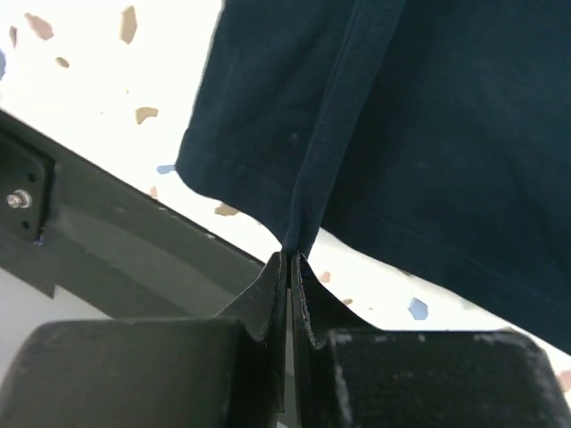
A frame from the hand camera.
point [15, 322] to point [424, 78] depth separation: 146 millimetres
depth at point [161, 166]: 217 millimetres
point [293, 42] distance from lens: 169 millimetres
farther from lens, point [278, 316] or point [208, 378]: Point [278, 316]
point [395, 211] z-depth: 186 millimetres
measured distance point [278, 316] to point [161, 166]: 166 millimetres
